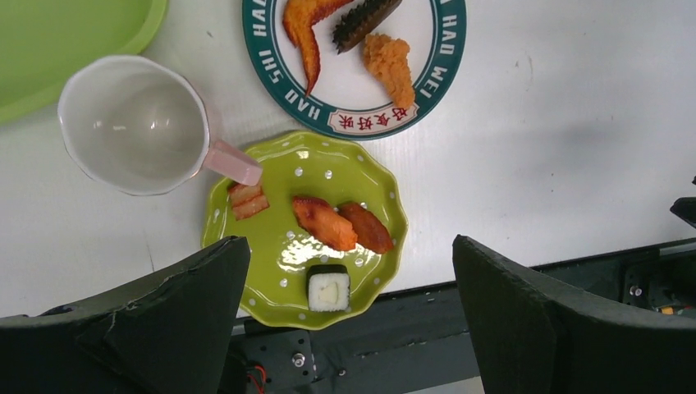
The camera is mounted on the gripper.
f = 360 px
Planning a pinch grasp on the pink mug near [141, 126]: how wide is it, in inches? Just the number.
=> 3.1
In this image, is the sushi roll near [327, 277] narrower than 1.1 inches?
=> No.
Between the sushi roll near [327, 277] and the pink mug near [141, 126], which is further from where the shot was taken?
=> sushi roll
